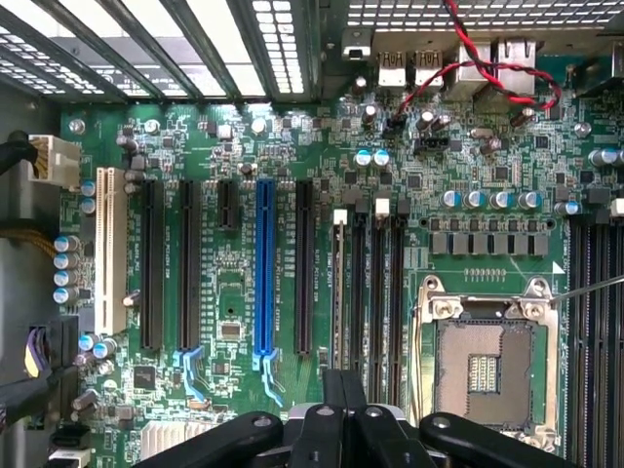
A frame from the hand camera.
Q: What distance is there between the motherboard at pixel (244, 323) and the processor socket at pixel (487, 361)?
[A] 9.9 inches
[B] 18.9 inches
[C] 5.2 inches
A: C
Q: Where along the depth axis is the motherboard at pixel (244, 323), counting from the camera?
[A] 21.5 inches
[B] 8.2 inches
[C] 34.7 inches
[D] 13.3 inches
A: B
Q: What's the distance from my viewpoint to the processor socket at pixel (487, 361)?
[A] 14.3 inches
[B] 8.0 inches
A: B
Q: Next, the distance between the spot at pixel (207, 149) and the spot at pixel (294, 169).
[A] 0.3 inches
[B] 1.9 inches
[C] 1.1 inches
[D] 0.6 inches
A: B
Q: What's the depth to the spot at pixel (67, 312)?
[A] 8.3 inches
[B] 16.4 inches
[C] 4.2 inches
A: A
Q: Say the depth of the spot at pixel (537, 372).
[A] 7.9 inches
[B] 11.8 inches
A: A
Q: What's the camera's distance to the spot at pixel (105, 44)?
[A] 20.0 inches
[B] 3.1 inches
[C] 5.8 inches
[D] 10.7 inches
A: C
Q: Please tell me the depth of the spot at pixel (348, 323) as seen from the camera.
[A] 4.5 inches
[B] 2.5 inches
[C] 8.0 inches
[D] 1.4 inches
A: C
